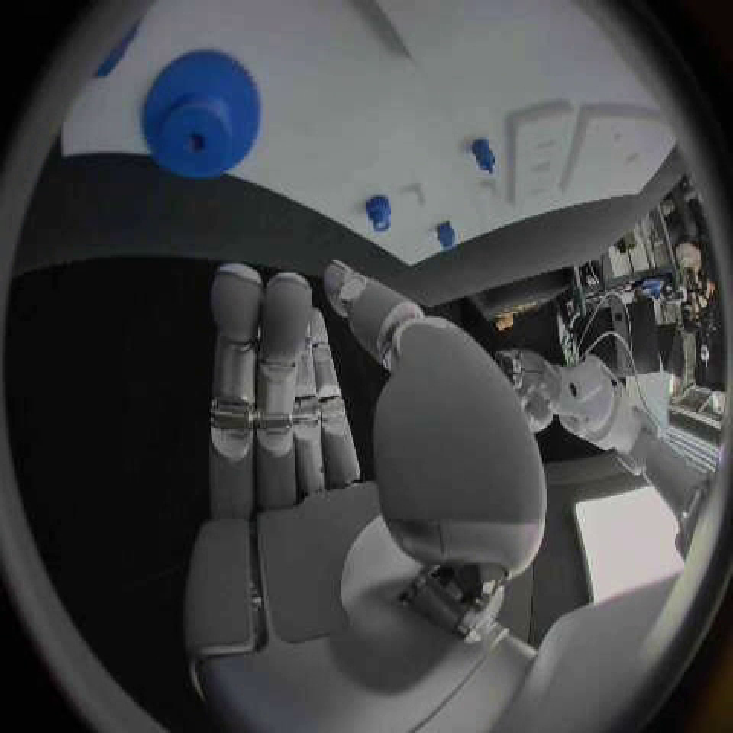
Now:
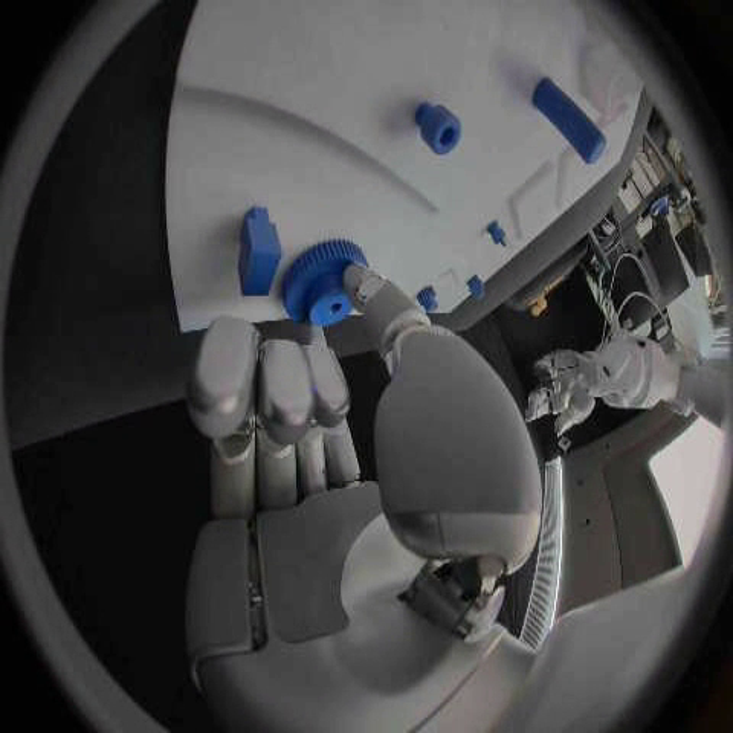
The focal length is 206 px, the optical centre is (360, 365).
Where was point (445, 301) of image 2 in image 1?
[405, 237]
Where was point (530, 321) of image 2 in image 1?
[494, 330]
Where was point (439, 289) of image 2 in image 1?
[397, 209]
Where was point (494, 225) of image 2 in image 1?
[482, 144]
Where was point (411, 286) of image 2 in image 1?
[359, 179]
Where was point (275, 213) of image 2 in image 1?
out of view
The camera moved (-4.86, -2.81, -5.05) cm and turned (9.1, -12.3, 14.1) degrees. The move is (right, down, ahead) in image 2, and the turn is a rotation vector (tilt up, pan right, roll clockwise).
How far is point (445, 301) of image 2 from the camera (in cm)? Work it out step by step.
In image 1: (405, 237)
Lens distortion: too large to triangulate
Depth by eye ≈ 29.8 cm
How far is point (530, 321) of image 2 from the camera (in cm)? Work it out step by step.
In image 1: (494, 330)
Lens distortion: too large to triangulate
Depth by eye ≈ 195.5 cm
